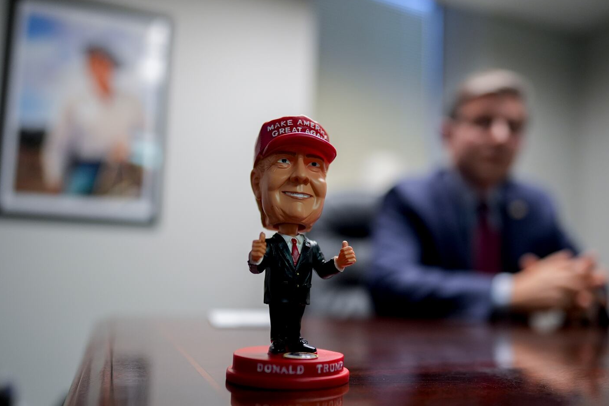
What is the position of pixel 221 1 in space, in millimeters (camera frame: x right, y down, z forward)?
(-448, -1087, 2757)

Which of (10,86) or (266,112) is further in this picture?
(266,112)

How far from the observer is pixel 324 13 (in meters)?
3.16

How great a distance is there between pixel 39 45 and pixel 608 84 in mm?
3480

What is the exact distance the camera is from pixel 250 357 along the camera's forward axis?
43 cm

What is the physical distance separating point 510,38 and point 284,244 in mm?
3680

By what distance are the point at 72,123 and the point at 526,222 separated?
79.1 inches

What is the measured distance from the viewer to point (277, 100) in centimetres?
288

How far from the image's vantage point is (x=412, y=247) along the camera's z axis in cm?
161

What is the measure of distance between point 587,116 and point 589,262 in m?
2.77

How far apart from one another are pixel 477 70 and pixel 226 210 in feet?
6.78

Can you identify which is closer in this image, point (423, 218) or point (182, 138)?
point (423, 218)

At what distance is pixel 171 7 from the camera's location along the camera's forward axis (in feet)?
8.75

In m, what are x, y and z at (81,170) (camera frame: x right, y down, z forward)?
(-1.05, -0.15, 2.43)

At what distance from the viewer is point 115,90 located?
2.52 metres

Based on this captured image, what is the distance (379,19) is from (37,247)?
2446mm

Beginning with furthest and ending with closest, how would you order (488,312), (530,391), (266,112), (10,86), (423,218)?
(266,112) > (10,86) > (423,218) > (488,312) > (530,391)

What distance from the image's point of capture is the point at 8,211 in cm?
231

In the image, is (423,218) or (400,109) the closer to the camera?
(423,218)

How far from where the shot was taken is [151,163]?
258 cm

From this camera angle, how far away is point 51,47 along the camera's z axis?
2410 mm

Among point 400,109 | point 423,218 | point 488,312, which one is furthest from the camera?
point 400,109

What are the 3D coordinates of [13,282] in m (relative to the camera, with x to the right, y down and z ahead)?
(-1.30, 0.36, 2.30)
